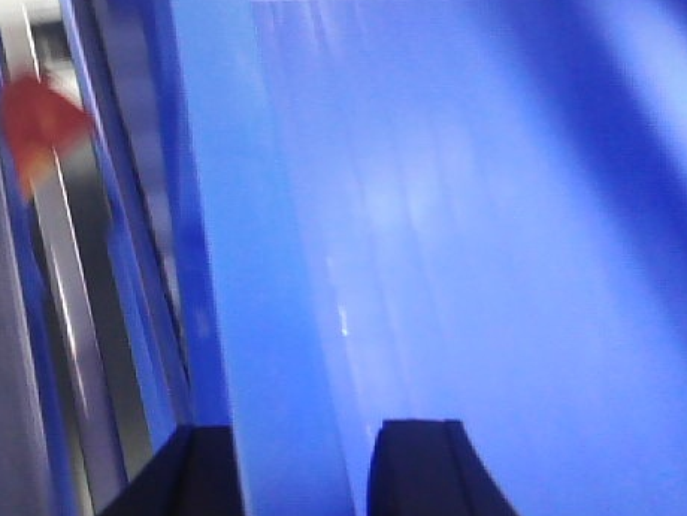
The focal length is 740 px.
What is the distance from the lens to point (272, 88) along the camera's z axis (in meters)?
0.32

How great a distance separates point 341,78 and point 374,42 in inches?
1.12

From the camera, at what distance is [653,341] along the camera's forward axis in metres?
0.31

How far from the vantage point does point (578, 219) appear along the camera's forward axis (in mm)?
326

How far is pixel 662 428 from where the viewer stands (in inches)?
11.46

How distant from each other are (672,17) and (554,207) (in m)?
0.14

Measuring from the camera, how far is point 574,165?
33.7 cm

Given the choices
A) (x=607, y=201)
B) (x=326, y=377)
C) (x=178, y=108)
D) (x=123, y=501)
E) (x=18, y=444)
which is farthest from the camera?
(x=607, y=201)

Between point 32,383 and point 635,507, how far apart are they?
221 millimetres

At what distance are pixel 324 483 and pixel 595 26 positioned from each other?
337mm

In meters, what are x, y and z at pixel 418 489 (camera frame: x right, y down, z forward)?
(0.009, 0.028, 0.089)

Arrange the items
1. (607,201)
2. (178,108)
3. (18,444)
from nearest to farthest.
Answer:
(178,108) → (18,444) → (607,201)

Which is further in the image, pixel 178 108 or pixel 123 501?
pixel 178 108

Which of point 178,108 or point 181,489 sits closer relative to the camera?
point 181,489

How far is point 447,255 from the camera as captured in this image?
304mm

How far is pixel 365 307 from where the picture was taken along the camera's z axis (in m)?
0.29

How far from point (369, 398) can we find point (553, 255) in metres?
0.10

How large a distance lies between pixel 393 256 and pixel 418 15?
13.1cm

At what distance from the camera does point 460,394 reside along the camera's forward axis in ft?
0.91

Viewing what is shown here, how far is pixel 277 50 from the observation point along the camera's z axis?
335mm

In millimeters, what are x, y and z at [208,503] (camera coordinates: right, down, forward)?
(-17, 31, 92)

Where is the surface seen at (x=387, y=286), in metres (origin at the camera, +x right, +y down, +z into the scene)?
(0.017, 0.011, 0.293)

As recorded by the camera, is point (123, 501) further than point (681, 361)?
No
